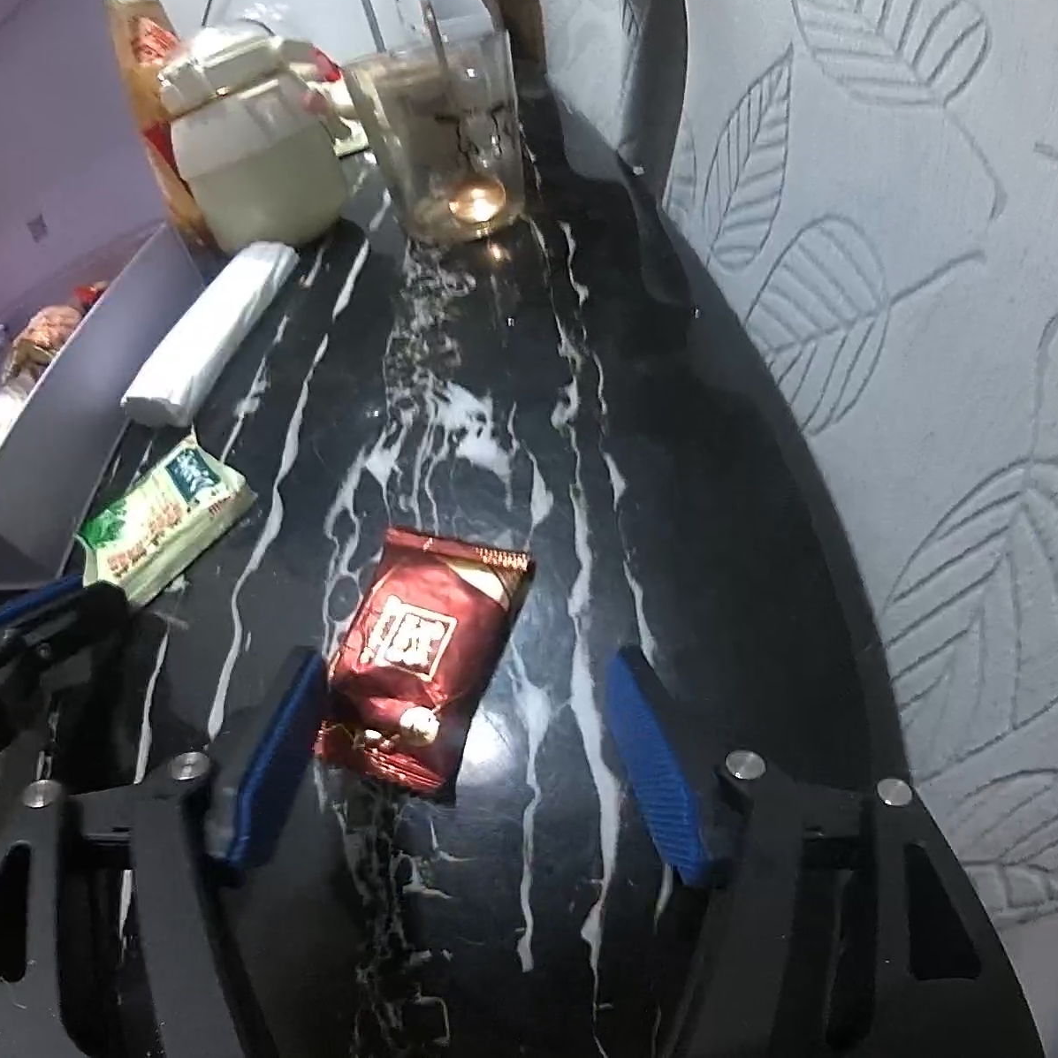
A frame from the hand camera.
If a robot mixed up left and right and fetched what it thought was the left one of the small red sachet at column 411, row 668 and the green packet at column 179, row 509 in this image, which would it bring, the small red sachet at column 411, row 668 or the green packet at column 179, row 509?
the small red sachet
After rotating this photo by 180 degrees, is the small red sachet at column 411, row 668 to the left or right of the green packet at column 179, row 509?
left
